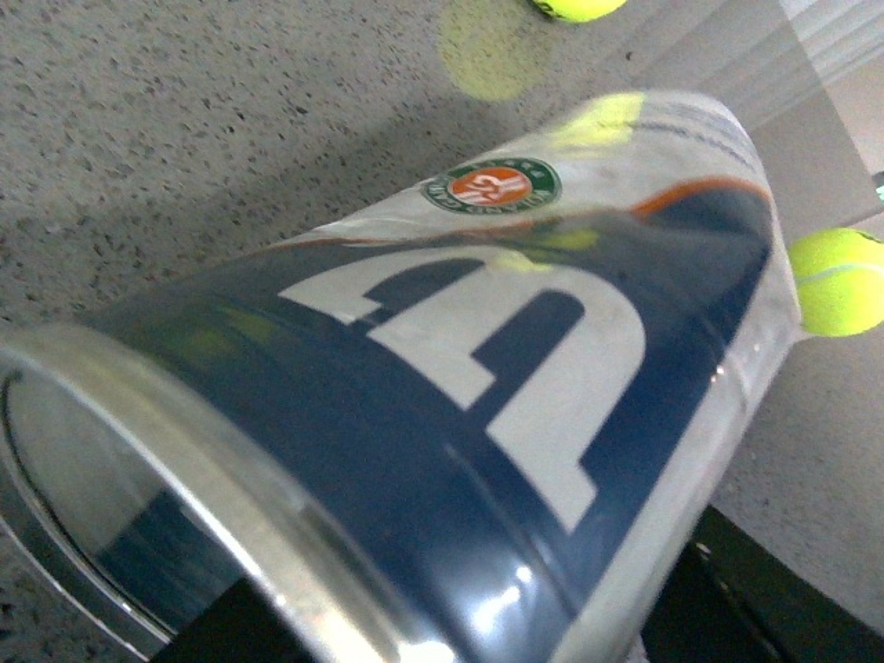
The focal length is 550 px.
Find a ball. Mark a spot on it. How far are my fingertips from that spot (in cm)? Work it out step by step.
Where the fingertips would meet: pixel (490, 455), depth ≈ 10.2 cm
Ball: pixel (836, 261), depth ≈ 30.3 cm
Forward = object depth - fingertip depth = 30.3 - 10.2 = 20.1 cm
Right of the fingertips ≈ 21.0 cm
Down from the fingertips ≈ -6.4 cm
Straight-line distance = √(forward² + right² + down²) = √(20.1² + 21.0² + (-6.4)²) = 29.8 cm
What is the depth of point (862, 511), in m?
0.337
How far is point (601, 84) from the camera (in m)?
0.302
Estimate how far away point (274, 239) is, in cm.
14.1
